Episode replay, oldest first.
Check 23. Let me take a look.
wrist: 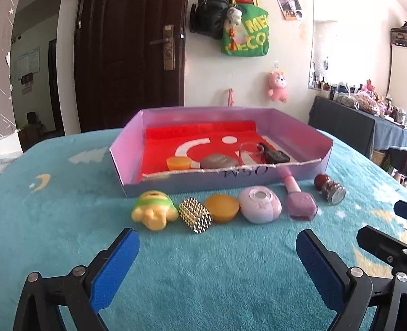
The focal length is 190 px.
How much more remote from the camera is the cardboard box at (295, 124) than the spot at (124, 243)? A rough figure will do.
26 cm

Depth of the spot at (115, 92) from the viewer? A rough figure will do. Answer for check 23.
104 cm

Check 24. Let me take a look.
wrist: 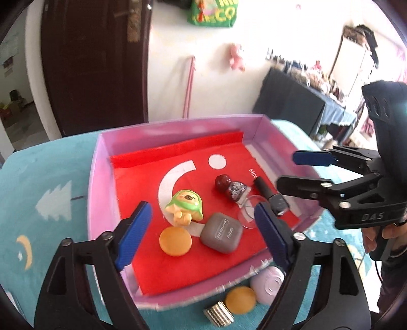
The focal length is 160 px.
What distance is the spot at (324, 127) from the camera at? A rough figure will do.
163 cm

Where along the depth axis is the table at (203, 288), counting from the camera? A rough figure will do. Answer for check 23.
13 cm

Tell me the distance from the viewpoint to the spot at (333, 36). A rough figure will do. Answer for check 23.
111 cm

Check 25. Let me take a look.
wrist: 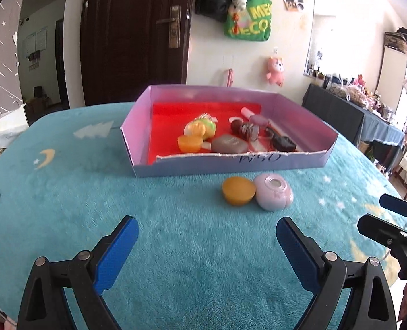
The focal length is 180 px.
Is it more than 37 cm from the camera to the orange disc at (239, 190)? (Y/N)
N

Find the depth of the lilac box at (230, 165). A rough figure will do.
21 cm

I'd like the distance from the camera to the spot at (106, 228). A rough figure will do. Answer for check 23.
18 cm

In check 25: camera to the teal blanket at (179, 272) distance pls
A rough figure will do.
12 cm

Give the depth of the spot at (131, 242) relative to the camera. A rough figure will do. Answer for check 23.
10 cm

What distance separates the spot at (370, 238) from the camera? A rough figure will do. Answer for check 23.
9 cm

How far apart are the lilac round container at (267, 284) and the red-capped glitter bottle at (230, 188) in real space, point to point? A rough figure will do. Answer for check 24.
15 cm

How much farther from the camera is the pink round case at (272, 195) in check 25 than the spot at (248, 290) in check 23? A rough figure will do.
5 cm

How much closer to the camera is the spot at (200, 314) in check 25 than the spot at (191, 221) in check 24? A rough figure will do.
10 cm

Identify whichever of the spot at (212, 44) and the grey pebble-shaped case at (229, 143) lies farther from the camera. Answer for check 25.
the spot at (212, 44)

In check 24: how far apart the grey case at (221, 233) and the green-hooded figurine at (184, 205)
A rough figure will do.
6 cm

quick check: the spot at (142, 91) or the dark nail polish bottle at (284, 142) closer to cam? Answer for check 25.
the dark nail polish bottle at (284, 142)

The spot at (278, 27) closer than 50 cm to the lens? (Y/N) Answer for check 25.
N

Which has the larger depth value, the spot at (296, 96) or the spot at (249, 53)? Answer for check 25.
the spot at (296, 96)

